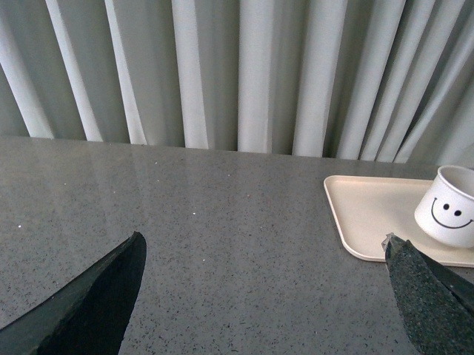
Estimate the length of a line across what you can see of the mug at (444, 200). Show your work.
Physical span ≈ 11.2 cm
Edge pixels: (444, 166), (444, 243)
Apparent span = 243 - 166 = 77 px
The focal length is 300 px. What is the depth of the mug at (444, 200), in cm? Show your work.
Distance = focal length * physical span / apparent span = 300 * 11.2 / 77 = 43.6 cm
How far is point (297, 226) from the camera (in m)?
0.473
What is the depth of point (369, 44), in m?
0.550
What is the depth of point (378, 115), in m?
0.617
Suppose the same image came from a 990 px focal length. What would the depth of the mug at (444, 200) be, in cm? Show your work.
Distance = focal length * physical span / apparent span = 990 * 11.2 / 77 = 144.0 cm
